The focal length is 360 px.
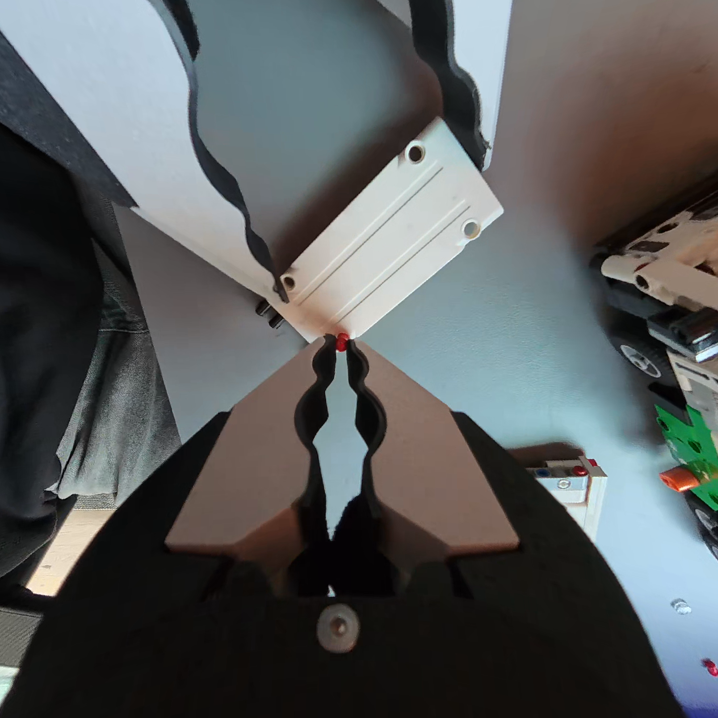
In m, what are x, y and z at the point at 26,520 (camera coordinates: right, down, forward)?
(-0.278, 0.136, 0.279)

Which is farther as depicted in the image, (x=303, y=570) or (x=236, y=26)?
(x=303, y=570)

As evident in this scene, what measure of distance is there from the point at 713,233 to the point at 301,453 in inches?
5.14

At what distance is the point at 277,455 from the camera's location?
0.080 metres

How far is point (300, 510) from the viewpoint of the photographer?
0.068 metres

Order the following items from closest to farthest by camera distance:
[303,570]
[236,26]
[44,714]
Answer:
[44,714] < [236,26] < [303,570]

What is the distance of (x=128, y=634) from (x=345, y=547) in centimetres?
17.2

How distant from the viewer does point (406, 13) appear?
11.9 cm

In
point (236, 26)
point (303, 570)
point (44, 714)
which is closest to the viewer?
point (44, 714)

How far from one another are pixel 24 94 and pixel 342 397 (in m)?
0.138

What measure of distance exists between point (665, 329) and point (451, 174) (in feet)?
0.266

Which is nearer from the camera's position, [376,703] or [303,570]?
[376,703]

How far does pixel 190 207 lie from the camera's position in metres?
0.093

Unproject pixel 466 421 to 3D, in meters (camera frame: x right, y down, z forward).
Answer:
(0.027, 0.017, 0.092)

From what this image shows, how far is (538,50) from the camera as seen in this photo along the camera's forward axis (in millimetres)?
127

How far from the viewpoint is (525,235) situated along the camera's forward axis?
0.148 metres

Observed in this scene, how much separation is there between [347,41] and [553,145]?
79mm

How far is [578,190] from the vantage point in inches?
5.59

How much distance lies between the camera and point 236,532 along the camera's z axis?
6.3 centimetres

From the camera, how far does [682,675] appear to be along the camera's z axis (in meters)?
0.256

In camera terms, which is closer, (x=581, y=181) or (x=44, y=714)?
(x=44, y=714)

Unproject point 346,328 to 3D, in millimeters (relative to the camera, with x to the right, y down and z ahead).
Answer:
(-6, -12, 154)

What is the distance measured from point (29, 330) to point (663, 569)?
42.9 centimetres
